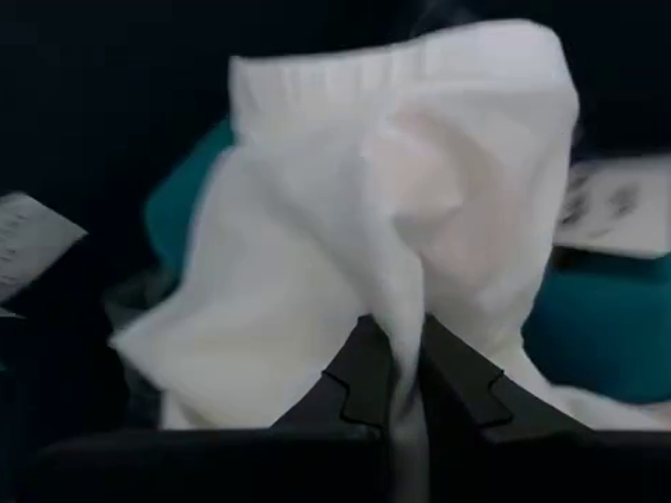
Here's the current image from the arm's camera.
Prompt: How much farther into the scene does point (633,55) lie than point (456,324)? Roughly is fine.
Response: 0.06m farther.

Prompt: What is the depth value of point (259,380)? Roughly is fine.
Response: Roughly 0.11m from the viewpoint.

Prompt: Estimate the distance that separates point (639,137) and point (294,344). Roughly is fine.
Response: I'd say 0.18m.

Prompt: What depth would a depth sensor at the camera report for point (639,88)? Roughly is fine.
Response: About 0.18m.

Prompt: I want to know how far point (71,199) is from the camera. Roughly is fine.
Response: Roughly 0.17m.

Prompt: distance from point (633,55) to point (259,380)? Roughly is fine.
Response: roughly 0.19m

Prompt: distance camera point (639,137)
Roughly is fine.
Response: 0.19m.

